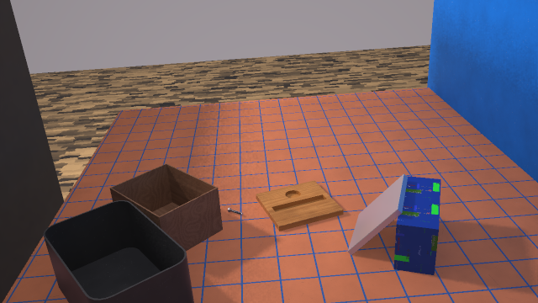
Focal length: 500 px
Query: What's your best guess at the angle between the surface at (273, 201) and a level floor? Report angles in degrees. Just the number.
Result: 1
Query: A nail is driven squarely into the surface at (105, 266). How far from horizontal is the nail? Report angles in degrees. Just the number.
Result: 90
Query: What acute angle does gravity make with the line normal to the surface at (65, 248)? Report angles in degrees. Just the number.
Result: 90
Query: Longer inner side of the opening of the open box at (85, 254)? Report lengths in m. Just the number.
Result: 0.186
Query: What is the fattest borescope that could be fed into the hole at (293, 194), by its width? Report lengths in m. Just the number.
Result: 0.026
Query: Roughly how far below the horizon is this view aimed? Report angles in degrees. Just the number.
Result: 25
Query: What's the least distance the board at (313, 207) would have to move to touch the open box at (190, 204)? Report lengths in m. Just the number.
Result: 0.077
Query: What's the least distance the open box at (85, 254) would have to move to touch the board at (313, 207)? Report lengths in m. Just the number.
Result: 0.178
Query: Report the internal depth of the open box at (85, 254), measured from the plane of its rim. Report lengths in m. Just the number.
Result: 0.079
